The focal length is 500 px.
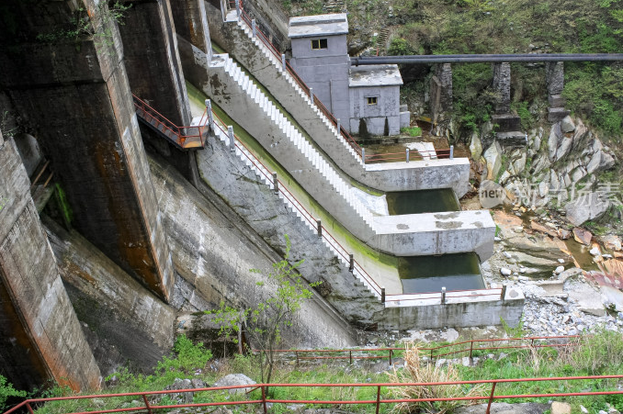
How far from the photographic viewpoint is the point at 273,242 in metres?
13.1

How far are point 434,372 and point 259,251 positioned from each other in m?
6.93

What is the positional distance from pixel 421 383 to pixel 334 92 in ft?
52.7

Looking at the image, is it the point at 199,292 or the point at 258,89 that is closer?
the point at 199,292

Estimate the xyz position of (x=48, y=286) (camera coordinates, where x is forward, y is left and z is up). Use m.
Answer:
(6.51, 3.39, -1.03)

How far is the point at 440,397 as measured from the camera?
247 inches

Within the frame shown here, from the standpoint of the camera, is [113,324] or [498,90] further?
[498,90]

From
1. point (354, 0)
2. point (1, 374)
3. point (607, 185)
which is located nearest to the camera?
point (1, 374)

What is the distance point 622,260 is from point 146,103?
1694 centimetres

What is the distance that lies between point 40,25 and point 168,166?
516 centimetres

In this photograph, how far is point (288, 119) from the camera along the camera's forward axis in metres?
17.3

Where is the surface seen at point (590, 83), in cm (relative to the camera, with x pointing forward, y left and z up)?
(2085, -1174, 518)

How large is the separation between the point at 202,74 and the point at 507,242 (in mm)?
12251

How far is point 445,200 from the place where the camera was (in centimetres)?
1797

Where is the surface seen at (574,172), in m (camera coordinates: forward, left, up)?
(20.58, -10.88, 1.45)

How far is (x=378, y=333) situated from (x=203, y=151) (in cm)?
672

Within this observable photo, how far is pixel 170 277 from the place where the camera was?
10399mm

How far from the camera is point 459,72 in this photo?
22.1m

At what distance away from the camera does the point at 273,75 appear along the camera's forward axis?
55.8 feet

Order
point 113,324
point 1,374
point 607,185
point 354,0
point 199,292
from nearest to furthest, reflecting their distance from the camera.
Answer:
point 1,374 → point 113,324 → point 199,292 → point 607,185 → point 354,0

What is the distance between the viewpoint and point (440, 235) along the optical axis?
49.4 ft

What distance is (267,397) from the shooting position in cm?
663

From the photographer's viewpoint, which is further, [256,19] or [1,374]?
[256,19]
